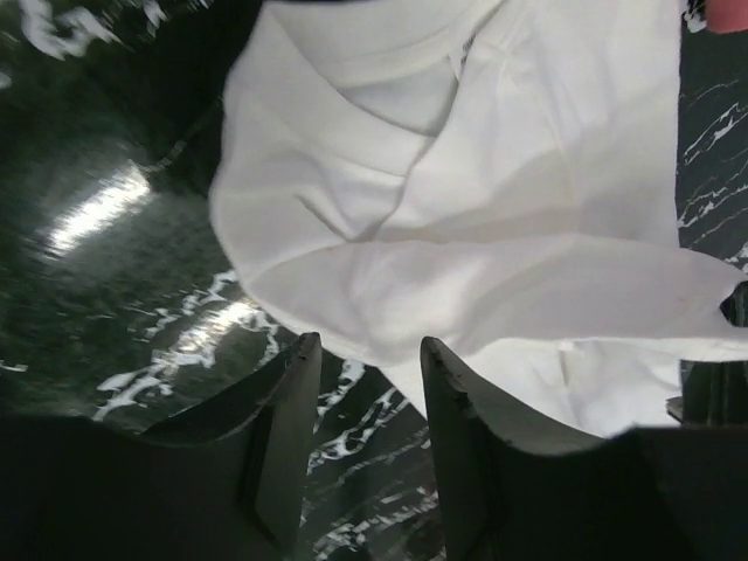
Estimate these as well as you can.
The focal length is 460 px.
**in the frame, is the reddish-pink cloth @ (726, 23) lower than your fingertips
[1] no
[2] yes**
[1] no

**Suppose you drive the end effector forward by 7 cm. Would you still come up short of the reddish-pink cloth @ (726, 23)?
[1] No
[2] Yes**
[2] Yes

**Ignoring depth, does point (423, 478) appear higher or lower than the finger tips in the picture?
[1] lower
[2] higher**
[1] lower

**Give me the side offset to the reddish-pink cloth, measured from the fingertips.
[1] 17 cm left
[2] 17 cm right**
[2] 17 cm right

